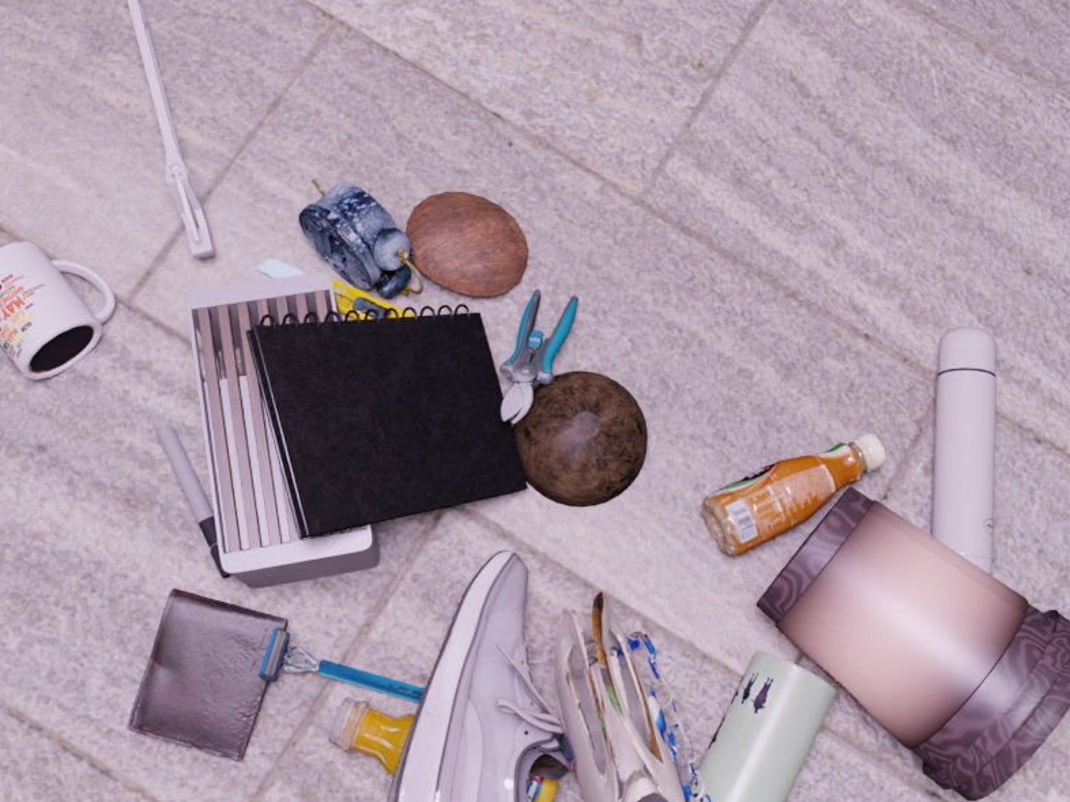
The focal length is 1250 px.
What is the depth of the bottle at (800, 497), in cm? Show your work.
Opposite edges: (708, 531), (882, 444)
Physical span across the line of sight ≈ 16.9 cm
Span in the image = √((882 − 708)² + (531 − 444)²) = 195 px
Depth = focal length × physical span ÷ span in the image = 1250 × 16.9 ÷ 195 = 108.3 cm
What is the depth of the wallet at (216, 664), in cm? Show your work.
Opposite edges: (228, 603), (184, 745)
Physical span across the line of sight ≈ 12.2 cm
Span in the image = √((228 − 184)² + (745 − 603)²) = 149 px
Depth = focal length × physical span ÷ span in the image = 1250 × 12.2 ÷ 149 = 102.3 cm
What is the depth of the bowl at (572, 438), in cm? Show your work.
Opposite edges: (580, 371), (580, 507)
Physical span across the line of sight ≈ 11.8 cm
Span in the image = 507 − 371 = 136 px
Depth = focal length × physical span ÷ span in the image = 1250 × 11.8 ÷ 136 = 108.5 cm
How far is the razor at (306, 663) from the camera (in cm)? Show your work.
Opposite edges: (264, 650), (419, 701)
Physical span across the line of sight ≈ 13.4 cm
Span in the image = √((419 − 264)² + (701 − 650)²) = 163 px
Depth = focal length × physical span ÷ span in the image = 1250 × 13.4 ÷ 163 = 102.8 cm
